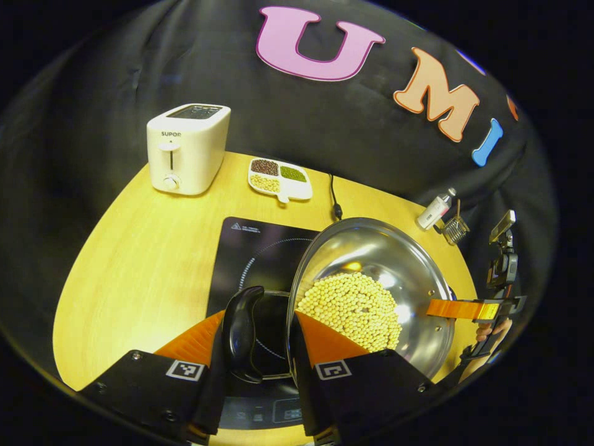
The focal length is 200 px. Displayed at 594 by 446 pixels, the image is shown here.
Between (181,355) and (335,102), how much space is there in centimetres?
55.1

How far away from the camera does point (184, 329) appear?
6.69 inches

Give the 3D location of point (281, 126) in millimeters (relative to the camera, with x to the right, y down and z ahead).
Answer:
(-30, -281, 456)

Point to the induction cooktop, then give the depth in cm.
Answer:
[251, 248], 24.6 cm

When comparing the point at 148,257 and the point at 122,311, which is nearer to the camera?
the point at 122,311

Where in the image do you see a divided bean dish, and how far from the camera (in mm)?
[279, 174], 463 mm

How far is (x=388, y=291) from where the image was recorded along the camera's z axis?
25.2 cm

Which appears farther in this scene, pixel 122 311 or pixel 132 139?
pixel 132 139

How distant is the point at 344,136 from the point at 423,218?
15.20 inches

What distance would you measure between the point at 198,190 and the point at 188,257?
0.15 meters

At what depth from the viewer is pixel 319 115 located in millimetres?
431

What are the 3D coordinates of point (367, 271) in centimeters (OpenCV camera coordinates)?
(10.1, 7.4, 25.7)

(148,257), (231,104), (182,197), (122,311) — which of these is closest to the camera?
(122,311)

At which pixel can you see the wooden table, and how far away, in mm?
[137,260], 200 mm

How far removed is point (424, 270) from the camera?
242mm

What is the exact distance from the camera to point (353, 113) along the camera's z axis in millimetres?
422

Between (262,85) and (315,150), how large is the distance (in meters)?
0.24

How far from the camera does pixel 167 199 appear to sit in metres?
0.30

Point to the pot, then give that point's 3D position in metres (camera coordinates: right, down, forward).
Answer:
(409, 260), at (0.167, 0.059, 0.253)

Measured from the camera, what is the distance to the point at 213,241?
279mm

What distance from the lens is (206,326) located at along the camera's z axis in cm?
10.1
